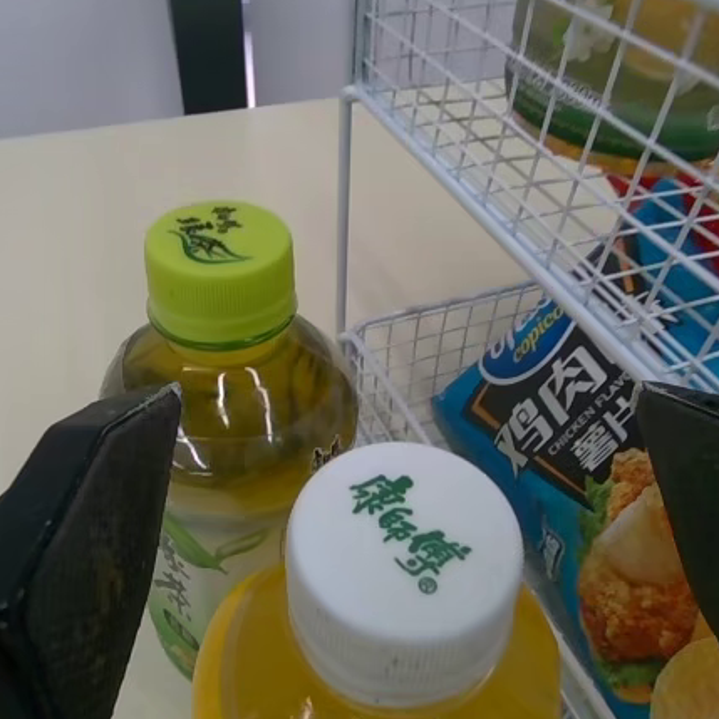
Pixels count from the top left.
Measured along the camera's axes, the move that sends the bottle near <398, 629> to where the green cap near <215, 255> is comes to 3.2 cm left, 4.8 cm up and 5.5 cm forward.
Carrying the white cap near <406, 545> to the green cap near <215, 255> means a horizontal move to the left in the frame.
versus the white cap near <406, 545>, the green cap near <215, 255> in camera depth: farther
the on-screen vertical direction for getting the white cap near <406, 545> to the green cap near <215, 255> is up
